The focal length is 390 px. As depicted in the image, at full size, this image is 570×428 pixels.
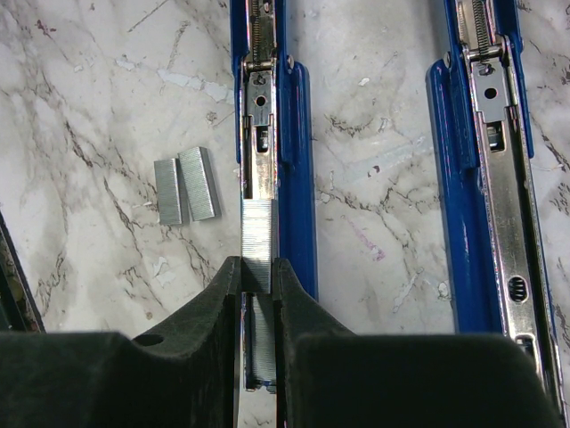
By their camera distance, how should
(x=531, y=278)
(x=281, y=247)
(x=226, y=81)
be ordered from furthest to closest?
(x=226, y=81)
(x=281, y=247)
(x=531, y=278)

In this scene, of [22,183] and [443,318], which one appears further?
[22,183]

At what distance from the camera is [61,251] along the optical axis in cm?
21.7

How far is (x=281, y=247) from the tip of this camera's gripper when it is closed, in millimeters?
21

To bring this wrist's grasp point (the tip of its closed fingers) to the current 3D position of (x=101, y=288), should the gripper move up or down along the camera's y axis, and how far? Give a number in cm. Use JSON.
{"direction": "down", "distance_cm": 2.2}

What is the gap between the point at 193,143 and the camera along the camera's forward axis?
7.68 inches

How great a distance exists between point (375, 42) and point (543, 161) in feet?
0.285

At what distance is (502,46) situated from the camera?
138 millimetres

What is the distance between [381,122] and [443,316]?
90 mm

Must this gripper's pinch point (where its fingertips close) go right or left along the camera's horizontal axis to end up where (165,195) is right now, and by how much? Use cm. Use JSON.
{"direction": "left", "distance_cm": 5.1}

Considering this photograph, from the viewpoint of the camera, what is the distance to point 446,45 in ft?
0.544

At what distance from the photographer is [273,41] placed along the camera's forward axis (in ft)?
0.511

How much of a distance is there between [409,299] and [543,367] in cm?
5.4

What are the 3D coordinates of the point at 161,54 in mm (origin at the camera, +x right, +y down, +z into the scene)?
(-64, -82, 197)

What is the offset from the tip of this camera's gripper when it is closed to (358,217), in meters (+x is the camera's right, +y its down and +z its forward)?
(0.042, -0.018, 0.029)

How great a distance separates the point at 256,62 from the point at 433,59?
77 mm

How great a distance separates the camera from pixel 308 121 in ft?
0.568

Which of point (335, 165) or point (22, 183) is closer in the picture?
point (335, 165)

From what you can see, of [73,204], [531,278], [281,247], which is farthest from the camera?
[73,204]

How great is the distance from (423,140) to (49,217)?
0.205m

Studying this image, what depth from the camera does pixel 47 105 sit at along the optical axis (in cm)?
21.5

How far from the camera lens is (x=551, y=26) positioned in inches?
6.18

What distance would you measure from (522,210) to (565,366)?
0.075m

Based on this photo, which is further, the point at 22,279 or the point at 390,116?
the point at 22,279

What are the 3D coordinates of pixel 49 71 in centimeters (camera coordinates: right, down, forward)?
(-13.3, -8.0, 21.4)

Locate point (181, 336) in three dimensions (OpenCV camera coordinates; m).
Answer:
(-0.020, 0.024, 0.074)

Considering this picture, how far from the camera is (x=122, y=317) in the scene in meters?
0.210
